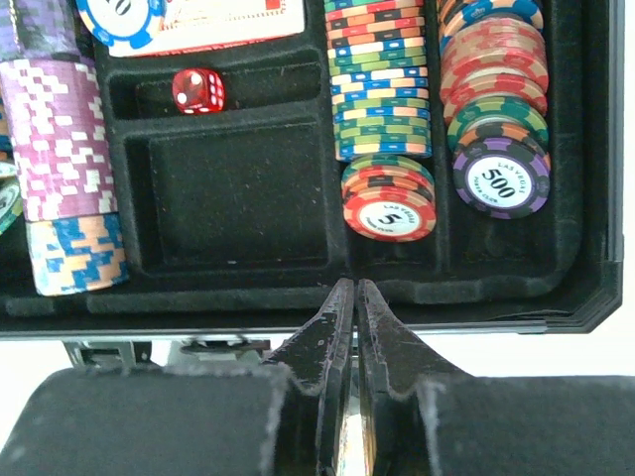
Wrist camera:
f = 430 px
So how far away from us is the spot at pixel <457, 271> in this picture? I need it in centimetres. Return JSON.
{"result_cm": 16.9}

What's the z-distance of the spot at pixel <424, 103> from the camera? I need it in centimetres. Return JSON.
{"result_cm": 15.8}

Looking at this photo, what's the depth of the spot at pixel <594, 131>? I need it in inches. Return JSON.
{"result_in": 5.5}

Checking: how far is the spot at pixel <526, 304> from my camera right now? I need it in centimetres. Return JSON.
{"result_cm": 15.3}

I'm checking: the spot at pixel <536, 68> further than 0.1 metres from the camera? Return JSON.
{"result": true}

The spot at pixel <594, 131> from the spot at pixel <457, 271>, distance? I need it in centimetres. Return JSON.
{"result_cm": 7.1}

